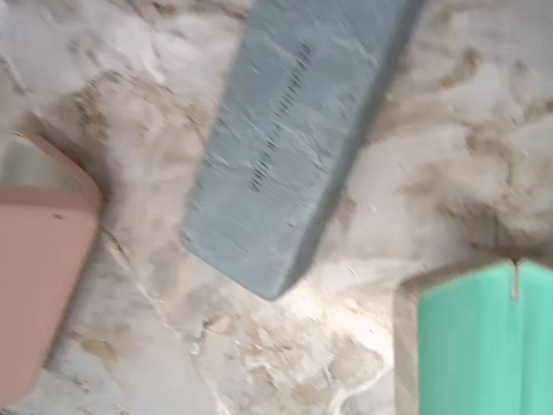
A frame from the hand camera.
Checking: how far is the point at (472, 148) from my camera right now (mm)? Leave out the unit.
205

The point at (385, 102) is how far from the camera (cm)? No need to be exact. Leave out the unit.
22

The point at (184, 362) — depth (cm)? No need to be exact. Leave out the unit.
30

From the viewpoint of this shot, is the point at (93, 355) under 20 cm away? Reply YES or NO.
NO.

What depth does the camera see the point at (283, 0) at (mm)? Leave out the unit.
204

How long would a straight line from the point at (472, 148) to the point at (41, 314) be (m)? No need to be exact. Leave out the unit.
0.27

